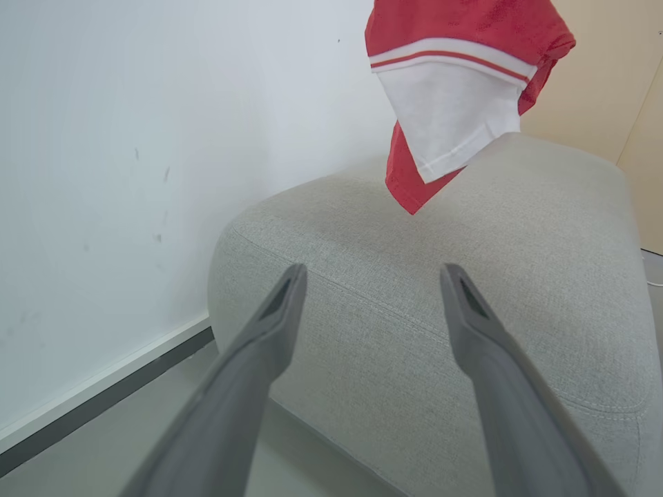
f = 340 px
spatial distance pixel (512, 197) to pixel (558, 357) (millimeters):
326
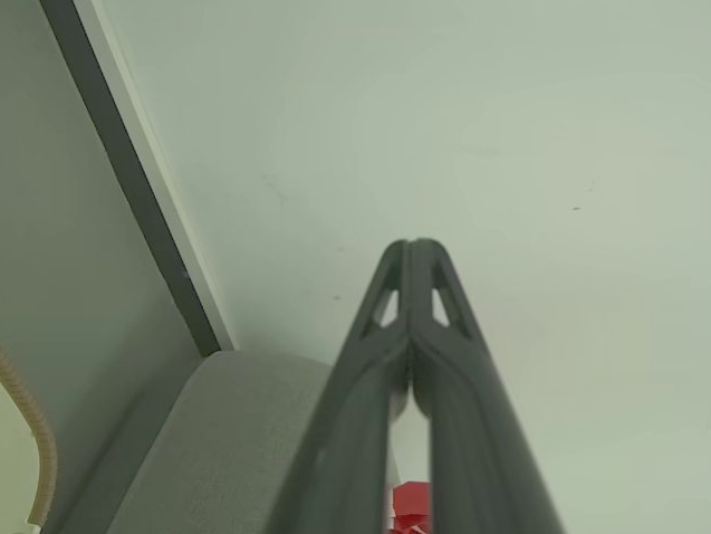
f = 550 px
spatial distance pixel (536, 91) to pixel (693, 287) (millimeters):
313
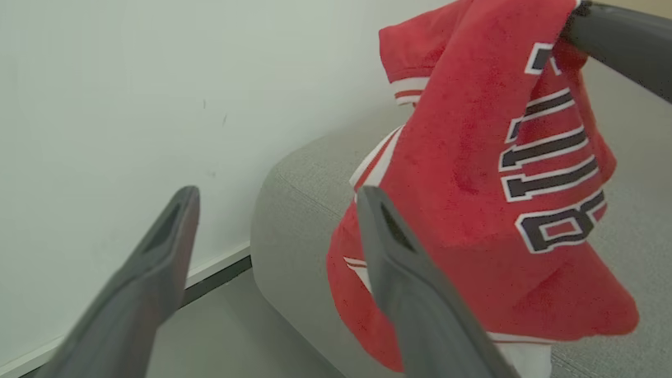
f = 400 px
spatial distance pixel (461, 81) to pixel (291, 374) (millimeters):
593
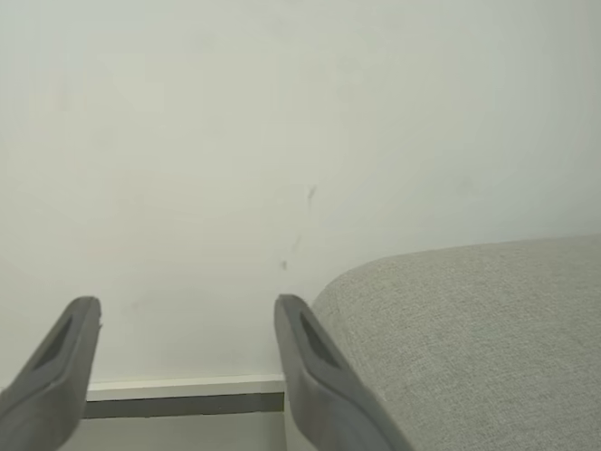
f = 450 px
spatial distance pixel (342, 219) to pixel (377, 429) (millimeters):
484
